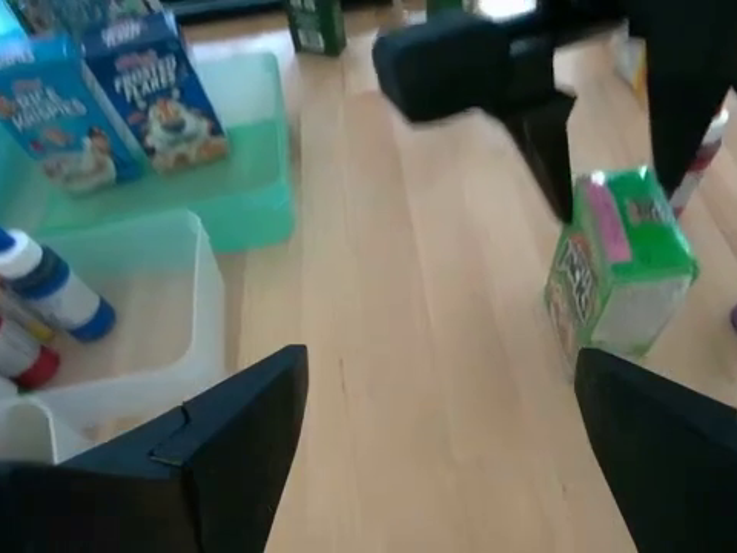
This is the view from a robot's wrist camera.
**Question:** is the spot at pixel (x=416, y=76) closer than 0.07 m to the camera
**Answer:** nope

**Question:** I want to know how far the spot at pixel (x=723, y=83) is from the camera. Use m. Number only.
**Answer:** 0.194

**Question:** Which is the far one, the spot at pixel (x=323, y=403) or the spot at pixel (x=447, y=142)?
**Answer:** spot at pixel (x=447, y=142)

